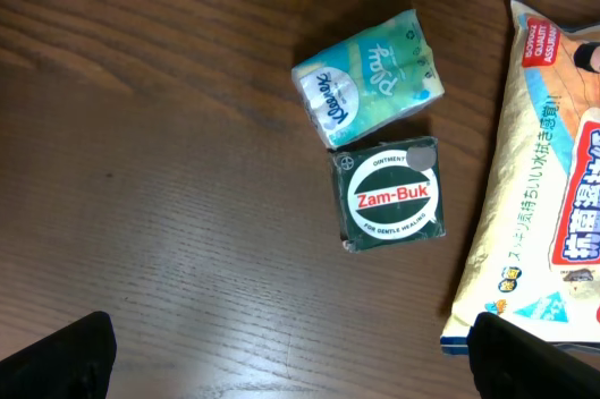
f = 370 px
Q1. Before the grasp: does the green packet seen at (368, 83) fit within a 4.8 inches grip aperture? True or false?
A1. True.

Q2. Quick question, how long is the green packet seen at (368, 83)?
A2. 3.0 inches.

